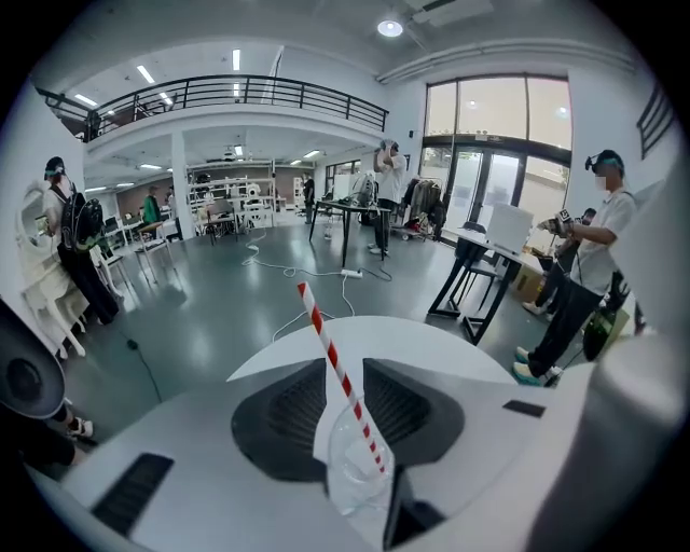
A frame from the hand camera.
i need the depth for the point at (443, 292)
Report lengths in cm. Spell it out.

one hundred twenty-eight centimetres

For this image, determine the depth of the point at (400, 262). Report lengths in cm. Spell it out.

two hundred forty-three centimetres

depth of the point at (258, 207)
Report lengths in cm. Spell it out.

four hundred fifty-seven centimetres

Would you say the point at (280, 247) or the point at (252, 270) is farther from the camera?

the point at (280, 247)

